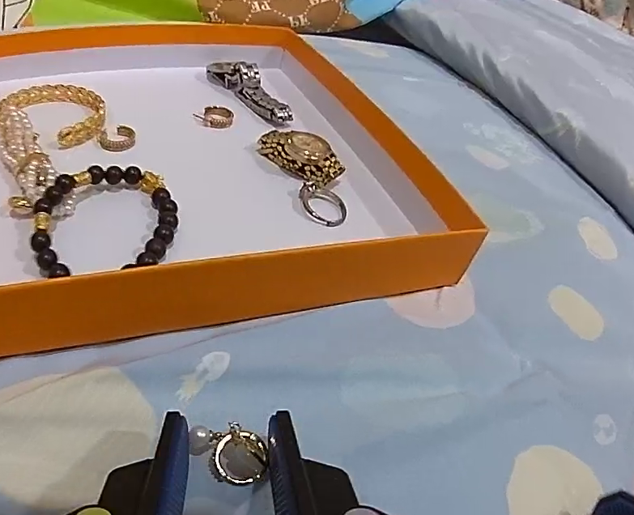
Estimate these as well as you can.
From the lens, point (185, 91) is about 11 inches away.
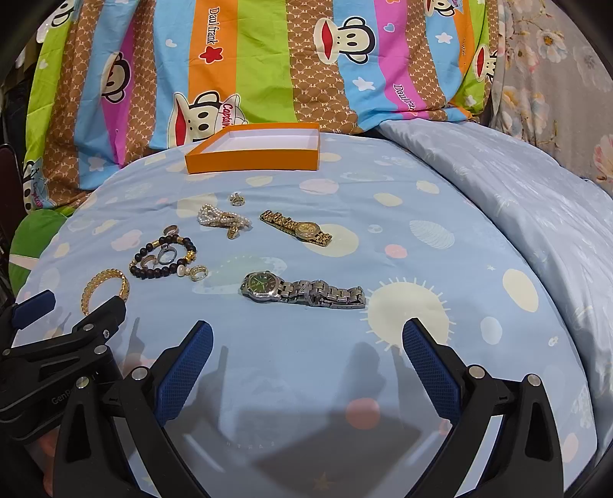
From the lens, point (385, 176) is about 12 inches away.
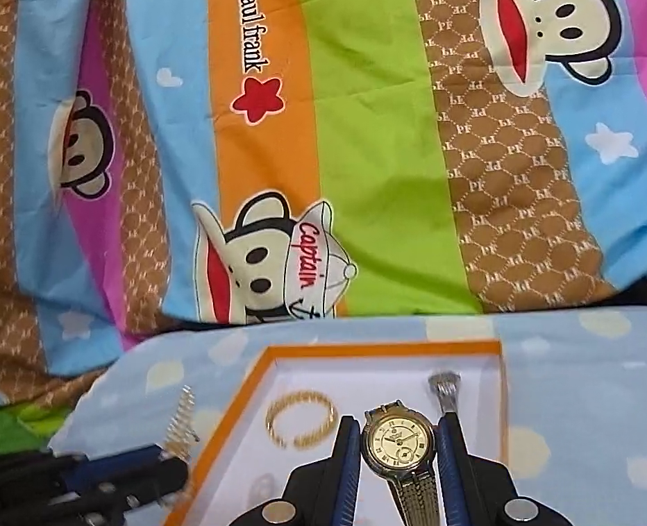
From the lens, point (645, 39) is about 15 inches away.
